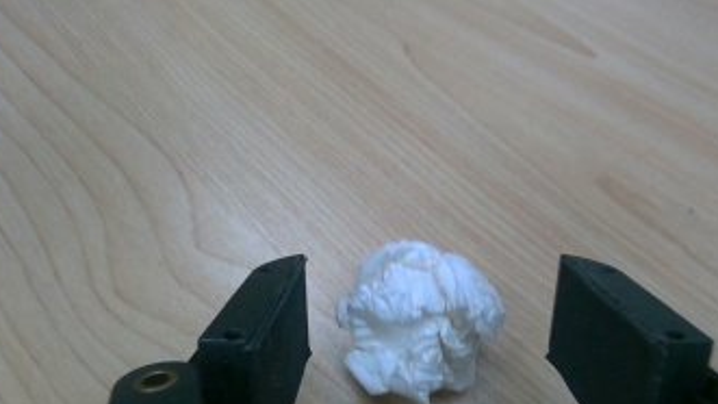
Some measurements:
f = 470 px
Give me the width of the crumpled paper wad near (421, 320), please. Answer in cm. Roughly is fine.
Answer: 3 centimeters
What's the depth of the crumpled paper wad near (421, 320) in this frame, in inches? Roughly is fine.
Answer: 4 inches
